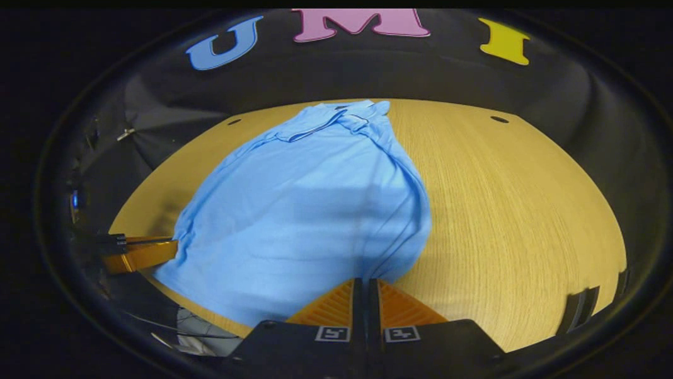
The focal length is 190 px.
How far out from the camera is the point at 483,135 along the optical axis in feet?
1.04

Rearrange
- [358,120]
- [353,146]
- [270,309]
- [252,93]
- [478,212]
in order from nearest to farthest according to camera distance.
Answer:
[270,309]
[478,212]
[353,146]
[358,120]
[252,93]

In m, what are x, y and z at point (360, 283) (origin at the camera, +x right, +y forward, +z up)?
(0.016, 0.125, -0.078)

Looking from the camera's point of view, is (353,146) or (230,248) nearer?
(230,248)

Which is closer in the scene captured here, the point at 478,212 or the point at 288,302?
the point at 288,302

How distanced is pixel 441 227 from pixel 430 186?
7.0cm

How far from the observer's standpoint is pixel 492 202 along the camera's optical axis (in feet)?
0.58

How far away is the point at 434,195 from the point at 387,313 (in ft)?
0.56

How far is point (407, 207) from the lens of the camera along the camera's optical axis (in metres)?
0.20

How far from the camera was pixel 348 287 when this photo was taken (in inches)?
4.70

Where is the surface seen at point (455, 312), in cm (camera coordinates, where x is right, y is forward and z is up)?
(9.5, 10.0, -11.3)

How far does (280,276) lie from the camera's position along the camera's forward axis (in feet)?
0.52

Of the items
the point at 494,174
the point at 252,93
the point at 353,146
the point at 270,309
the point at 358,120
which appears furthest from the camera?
the point at 252,93

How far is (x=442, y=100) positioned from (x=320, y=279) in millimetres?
704

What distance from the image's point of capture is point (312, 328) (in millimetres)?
63

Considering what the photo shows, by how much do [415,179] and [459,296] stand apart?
16.1 cm

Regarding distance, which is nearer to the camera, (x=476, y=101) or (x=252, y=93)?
(x=476, y=101)

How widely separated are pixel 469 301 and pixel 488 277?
0.03 m

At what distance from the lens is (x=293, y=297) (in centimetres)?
14.0

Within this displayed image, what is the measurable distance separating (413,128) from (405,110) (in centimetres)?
14.3

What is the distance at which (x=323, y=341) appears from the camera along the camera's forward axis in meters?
0.05

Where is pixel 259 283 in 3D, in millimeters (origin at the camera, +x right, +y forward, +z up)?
(-81, 154, -100)

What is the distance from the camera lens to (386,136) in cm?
32.9
